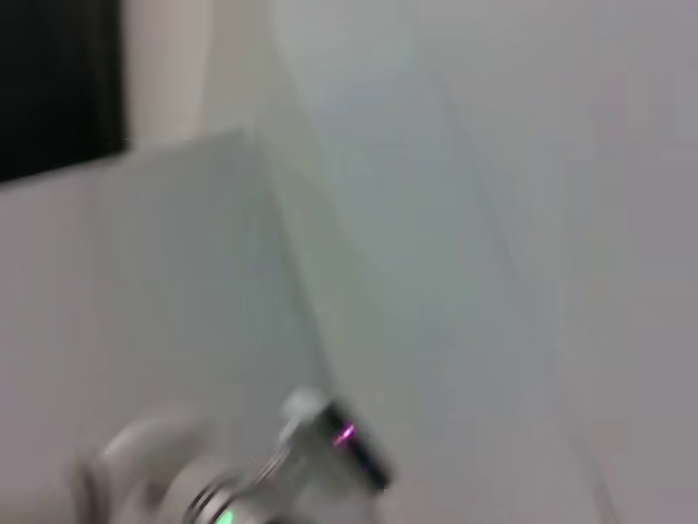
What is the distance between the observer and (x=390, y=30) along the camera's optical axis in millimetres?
775

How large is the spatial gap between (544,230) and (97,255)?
104.3cm

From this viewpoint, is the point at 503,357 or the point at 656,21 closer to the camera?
the point at 656,21

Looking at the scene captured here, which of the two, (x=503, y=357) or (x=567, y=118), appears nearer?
(x=567, y=118)

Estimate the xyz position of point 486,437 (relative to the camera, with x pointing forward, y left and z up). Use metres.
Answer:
(0.770, -0.151, -0.201)

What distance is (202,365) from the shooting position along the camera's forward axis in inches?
51.48

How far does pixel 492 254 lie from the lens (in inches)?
26.64

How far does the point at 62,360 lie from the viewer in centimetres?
127.8

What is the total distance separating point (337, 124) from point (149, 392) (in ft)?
2.15

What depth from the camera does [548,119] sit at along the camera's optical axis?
56.0 centimetres

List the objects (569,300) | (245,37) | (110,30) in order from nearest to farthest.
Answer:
(569,300) < (245,37) < (110,30)

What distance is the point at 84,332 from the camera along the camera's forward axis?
4.281 ft

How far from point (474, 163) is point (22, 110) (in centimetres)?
376.2

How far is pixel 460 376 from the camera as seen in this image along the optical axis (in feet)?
2.60

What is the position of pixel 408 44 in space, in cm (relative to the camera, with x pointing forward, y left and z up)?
(74.3, -5.8, 24.6)

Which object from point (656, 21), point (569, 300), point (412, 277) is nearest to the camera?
point (656, 21)

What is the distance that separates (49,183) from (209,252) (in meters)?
0.37

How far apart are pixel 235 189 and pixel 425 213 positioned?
2.529ft

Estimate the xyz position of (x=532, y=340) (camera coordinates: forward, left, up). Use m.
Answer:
(0.651, -0.173, -0.075)

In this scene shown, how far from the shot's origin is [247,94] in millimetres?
1407

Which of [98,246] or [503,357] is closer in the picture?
[503,357]

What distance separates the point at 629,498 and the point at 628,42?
383 millimetres

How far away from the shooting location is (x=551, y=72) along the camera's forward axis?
0.55 metres
